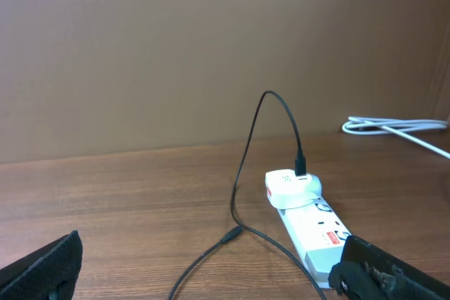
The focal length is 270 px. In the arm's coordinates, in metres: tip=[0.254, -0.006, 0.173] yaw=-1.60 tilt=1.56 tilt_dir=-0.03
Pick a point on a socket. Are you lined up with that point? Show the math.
Socket: at (313, 225)
Going straight down, the gripper lands: below the image
Error right in the image ≈ 0.111 m
Error up in the image ≈ 0.185 m
Image right, in the arm's axes = (cos(yaw), sin(yaw)) = (cos(-1.60), sin(-1.60)) = (-0.029, -1.000)
Image up, in the arm's axes = (-sin(yaw), cos(yaw)) = (1.000, -0.029)
Move = error right · image right + error up · image up = 0.111 · (-0.029, -1.000) + 0.185 · (1.000, -0.029) = (0.182, -0.116) m
New position = tip + move = (0.254, -0.006) + (0.182, -0.116) = (0.436, -0.122) m
Length of the move = √(0.182² + (-0.116)²) = 0.216 m
Lined up (within 0.02 m)? 0.216 ≥ 0.02, so no
